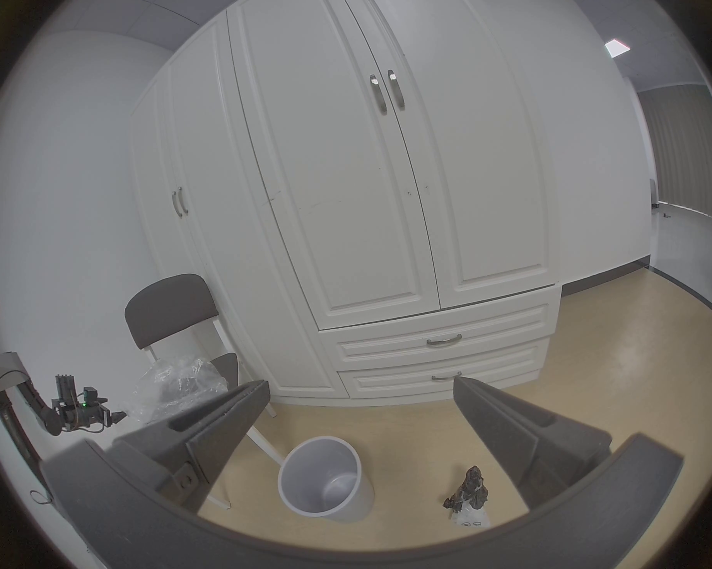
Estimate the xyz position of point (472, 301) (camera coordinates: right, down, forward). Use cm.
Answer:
(33.6, 4.9, 52.9)

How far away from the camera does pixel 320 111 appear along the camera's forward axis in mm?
410

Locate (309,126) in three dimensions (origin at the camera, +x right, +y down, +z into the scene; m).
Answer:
(-0.122, -0.411, 0.430)

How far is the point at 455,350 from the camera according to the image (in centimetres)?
58.5

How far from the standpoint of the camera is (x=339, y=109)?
403mm

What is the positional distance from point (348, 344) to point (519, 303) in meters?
0.56

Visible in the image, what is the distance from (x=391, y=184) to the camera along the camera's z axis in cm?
45.8

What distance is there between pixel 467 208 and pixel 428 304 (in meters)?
0.28

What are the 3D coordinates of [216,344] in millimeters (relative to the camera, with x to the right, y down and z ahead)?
(-684, 295, 841)

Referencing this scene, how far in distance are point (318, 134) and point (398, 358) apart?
2.301ft

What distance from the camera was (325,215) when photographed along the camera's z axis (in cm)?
51.8

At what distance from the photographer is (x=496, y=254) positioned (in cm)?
46.9

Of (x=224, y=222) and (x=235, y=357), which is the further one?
(x=235, y=357)

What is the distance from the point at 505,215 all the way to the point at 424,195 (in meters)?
0.22

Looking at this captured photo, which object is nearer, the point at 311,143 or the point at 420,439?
the point at 311,143

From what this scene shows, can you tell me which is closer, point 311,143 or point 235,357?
point 311,143

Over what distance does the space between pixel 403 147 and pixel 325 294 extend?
45.8 centimetres

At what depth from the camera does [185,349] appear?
3.046 feet

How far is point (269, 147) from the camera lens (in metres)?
0.47

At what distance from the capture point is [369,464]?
0.56 metres

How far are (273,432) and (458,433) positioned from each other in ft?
2.63

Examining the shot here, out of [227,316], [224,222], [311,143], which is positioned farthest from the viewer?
[227,316]

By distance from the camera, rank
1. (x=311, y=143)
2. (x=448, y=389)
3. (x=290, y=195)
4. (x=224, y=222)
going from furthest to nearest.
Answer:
(x=448, y=389) → (x=224, y=222) → (x=290, y=195) → (x=311, y=143)
